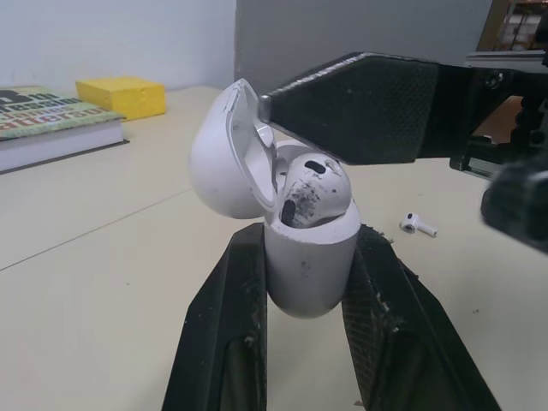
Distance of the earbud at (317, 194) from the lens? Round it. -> 3 in
